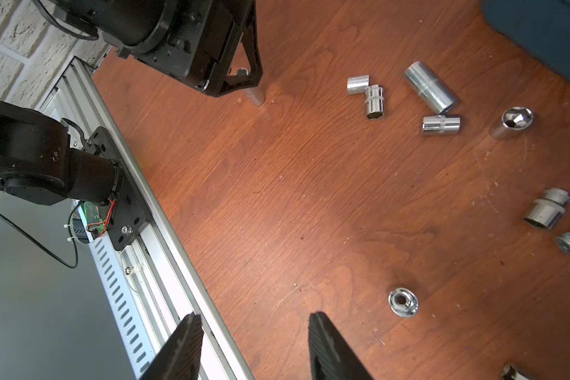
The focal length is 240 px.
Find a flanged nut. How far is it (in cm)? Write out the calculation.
Location: (404, 305)
Edges: (391, 309), (416, 296)
Span in the image = √((416 − 391)² + (309 − 296)²) = 28 px
Physical span ≈ 2.0 cm
Depth = focal length × physical span / span in the image = 240 × 2.0 / 28 = 17.1 cm
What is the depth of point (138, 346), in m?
0.289
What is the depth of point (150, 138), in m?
0.355
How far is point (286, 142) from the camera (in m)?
0.263
